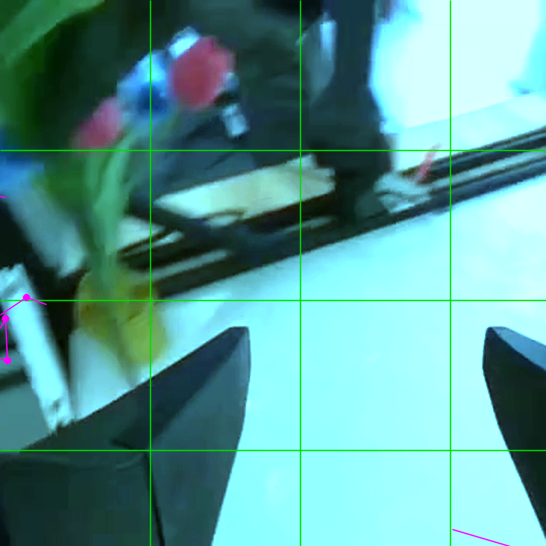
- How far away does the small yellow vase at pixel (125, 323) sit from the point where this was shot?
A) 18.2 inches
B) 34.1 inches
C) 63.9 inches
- A
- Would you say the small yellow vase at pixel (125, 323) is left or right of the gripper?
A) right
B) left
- B
